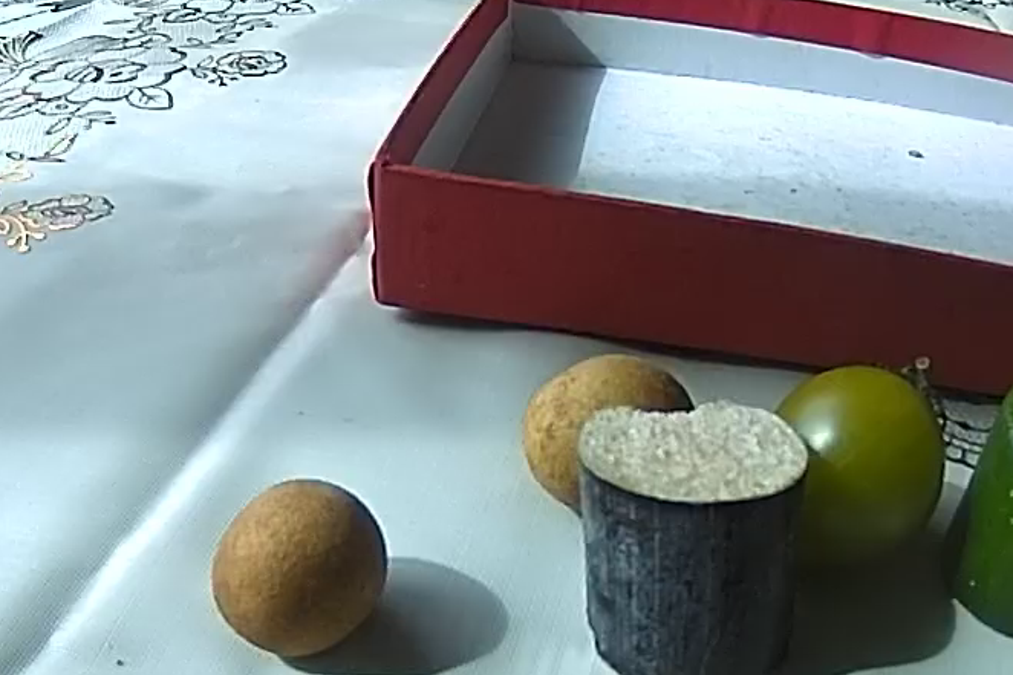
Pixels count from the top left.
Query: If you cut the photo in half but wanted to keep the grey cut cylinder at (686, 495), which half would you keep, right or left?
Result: right
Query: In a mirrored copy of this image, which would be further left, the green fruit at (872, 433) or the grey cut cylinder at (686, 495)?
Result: the green fruit
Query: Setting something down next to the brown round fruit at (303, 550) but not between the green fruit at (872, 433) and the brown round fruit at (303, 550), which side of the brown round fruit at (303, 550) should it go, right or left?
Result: left
